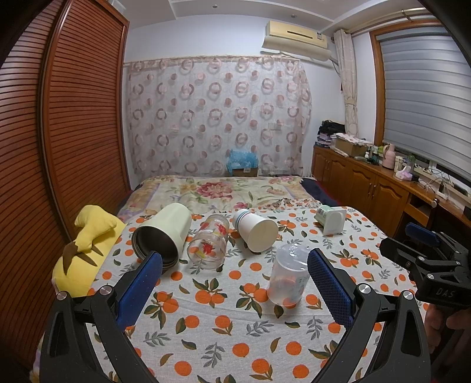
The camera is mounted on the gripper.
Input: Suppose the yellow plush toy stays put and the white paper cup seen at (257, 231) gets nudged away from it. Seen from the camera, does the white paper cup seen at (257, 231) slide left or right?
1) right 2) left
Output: 1) right
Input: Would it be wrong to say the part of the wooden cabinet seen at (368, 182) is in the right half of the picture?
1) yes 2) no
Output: 2) no
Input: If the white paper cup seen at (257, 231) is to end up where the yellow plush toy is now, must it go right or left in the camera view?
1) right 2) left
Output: 2) left
